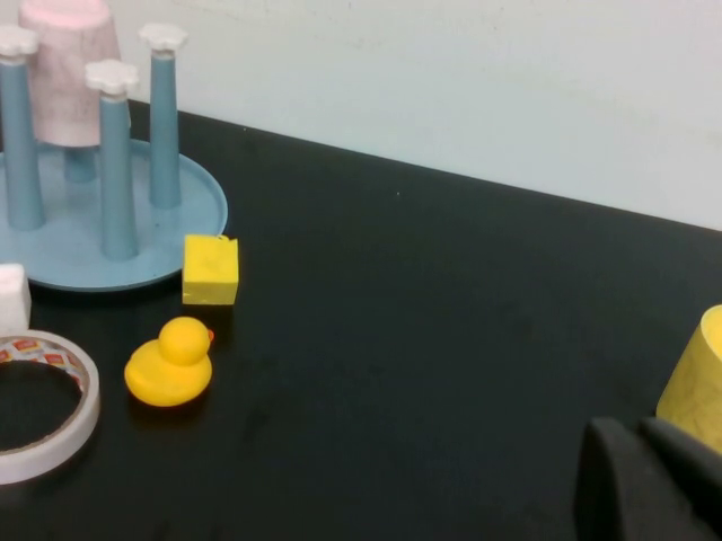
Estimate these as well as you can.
Operator: farther from camera: the stand at (69, 257) than the spot at pixel (342, 462)?
Robot: Yes
Operator: For this photo, is the spot at pixel (500, 255) or the cup at (69, 67) closer to the camera?
Robot: Looks like the cup at (69, 67).
Operator: If I'm looking through this camera, how far away is the spot at pixel (243, 308)?
Robot: Close to 15.0 inches.
Operator: Depth to the spot at pixel (507, 301), please.
Robot: Roughly 17.1 inches from the viewpoint.
Operator: Which is farther out, the spot at pixel (386, 254) or the spot at pixel (437, 388)?
Robot: The spot at pixel (386, 254) is further away.
Operator: Find the real distance, not the image one, between the cup at (69, 67) and the stand at (69, 257).
Robot: Best guess: 4.0 inches.
Operator: What is the distance between the camera and the spot at pixel (389, 333)?
Robot: Its depth is about 15.4 inches.
